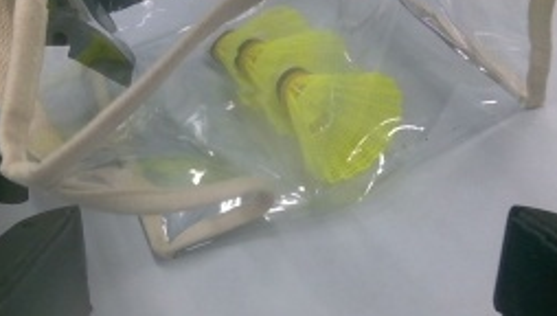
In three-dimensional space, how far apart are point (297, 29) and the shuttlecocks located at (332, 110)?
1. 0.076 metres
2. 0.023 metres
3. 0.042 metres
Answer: 1.
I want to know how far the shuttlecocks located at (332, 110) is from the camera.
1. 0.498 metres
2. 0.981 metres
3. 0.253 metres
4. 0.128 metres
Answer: 3.
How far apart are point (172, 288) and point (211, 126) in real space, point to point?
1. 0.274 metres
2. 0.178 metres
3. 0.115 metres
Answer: 3.
